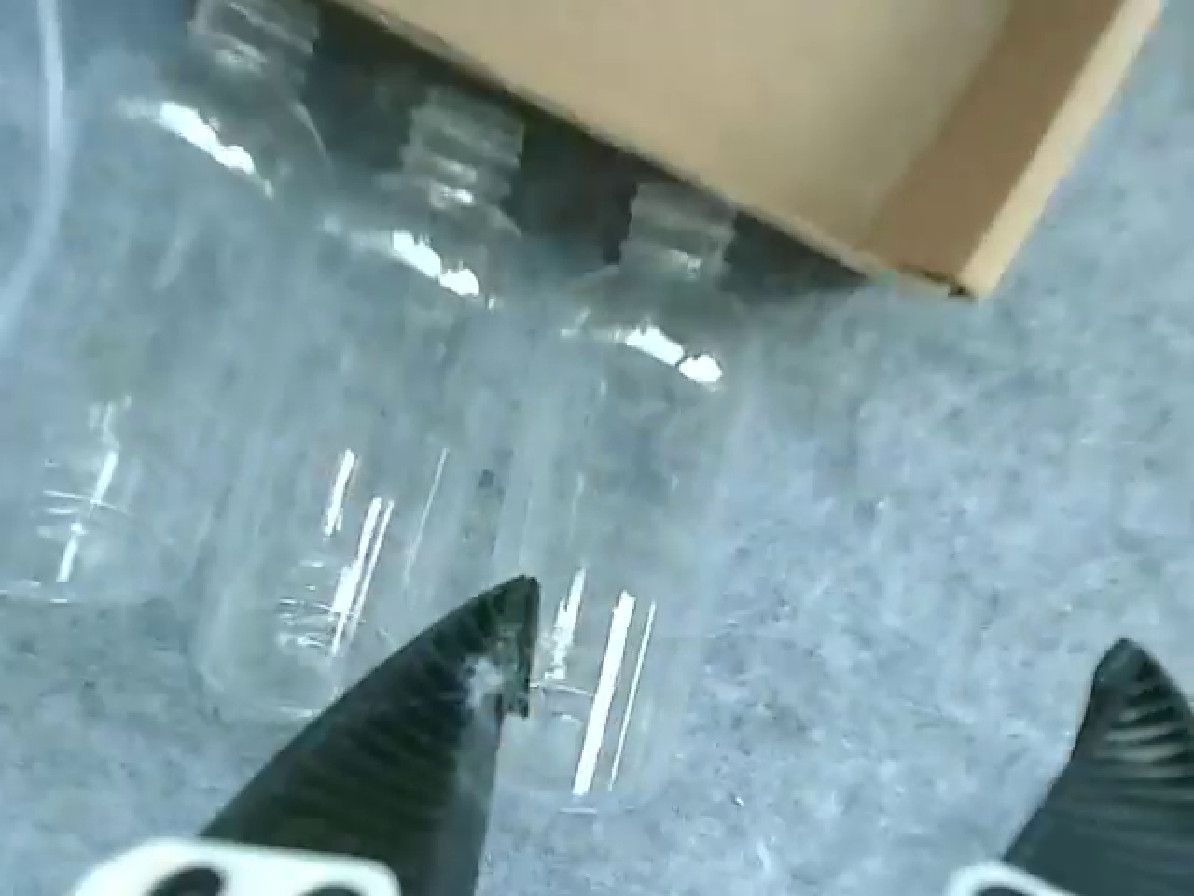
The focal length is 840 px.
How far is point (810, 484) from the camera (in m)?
0.173
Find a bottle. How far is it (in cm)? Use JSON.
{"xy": [122, 383], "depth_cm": 17.1}
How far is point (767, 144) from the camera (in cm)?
15.8
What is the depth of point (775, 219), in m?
0.125
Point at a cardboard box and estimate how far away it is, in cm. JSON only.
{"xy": [905, 135], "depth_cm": 15.7}
